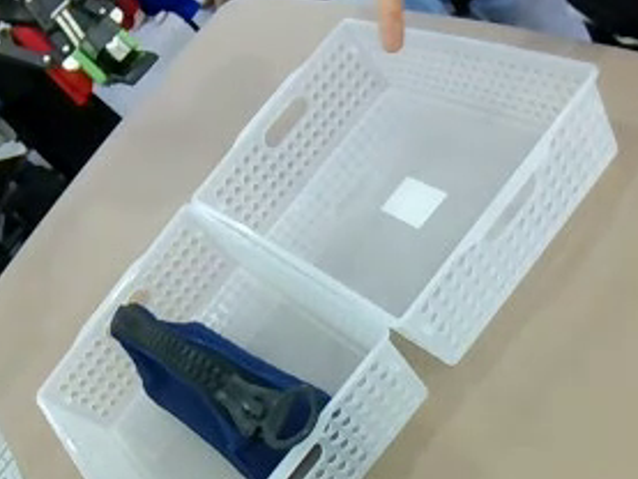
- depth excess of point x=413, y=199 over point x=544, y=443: 7.5 inches
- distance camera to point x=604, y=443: 17.2 inches
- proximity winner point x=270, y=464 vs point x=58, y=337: point x=270, y=464
